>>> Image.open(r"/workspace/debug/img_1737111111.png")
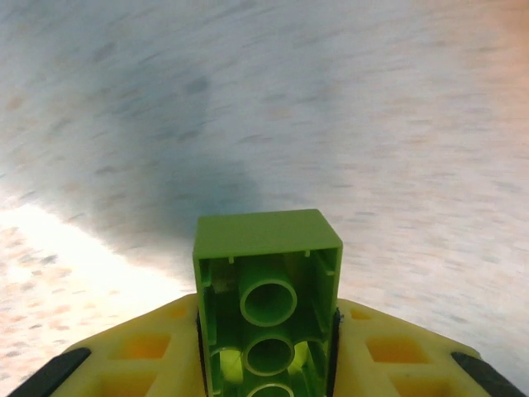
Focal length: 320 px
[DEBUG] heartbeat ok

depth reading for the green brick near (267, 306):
8.0 cm
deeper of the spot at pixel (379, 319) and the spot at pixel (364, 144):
the spot at pixel (364, 144)
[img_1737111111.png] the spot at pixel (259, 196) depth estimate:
12.2 cm
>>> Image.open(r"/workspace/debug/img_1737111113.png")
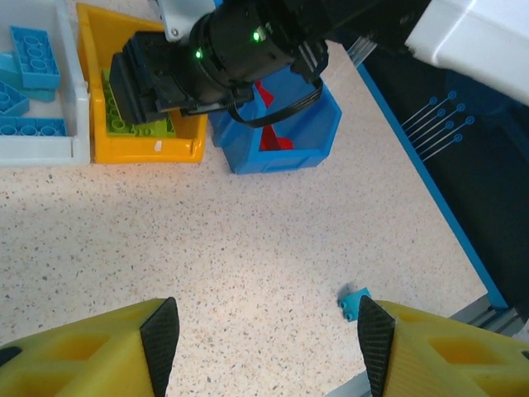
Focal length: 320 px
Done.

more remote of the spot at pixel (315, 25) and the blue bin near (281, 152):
the blue bin near (281, 152)
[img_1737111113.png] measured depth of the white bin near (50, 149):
29.8 cm
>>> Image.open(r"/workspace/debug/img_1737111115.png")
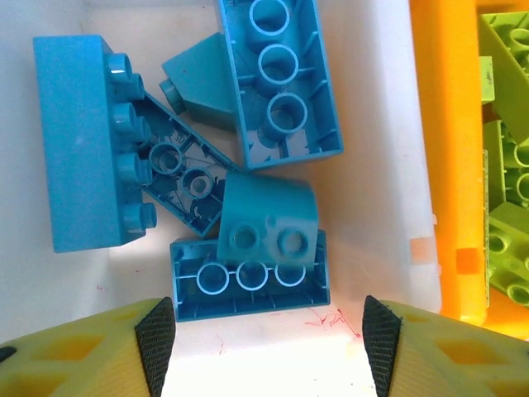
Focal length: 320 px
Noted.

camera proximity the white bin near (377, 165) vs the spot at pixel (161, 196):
the white bin near (377, 165)
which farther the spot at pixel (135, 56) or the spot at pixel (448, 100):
the spot at pixel (135, 56)
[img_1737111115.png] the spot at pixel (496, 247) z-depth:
13.1 cm
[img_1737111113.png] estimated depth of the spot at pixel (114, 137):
32.9 cm
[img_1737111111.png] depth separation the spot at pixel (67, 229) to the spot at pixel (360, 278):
4.1 cm
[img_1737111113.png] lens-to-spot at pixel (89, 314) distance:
28.3 cm
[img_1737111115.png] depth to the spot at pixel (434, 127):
8.9 cm
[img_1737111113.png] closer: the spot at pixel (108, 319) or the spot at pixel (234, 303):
the spot at pixel (108, 319)
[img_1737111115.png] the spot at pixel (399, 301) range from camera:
9.2 cm
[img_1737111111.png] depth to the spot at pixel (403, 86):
12.7 cm
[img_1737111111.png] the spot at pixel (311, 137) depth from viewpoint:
12.1 cm
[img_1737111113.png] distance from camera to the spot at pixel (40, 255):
28.6 cm
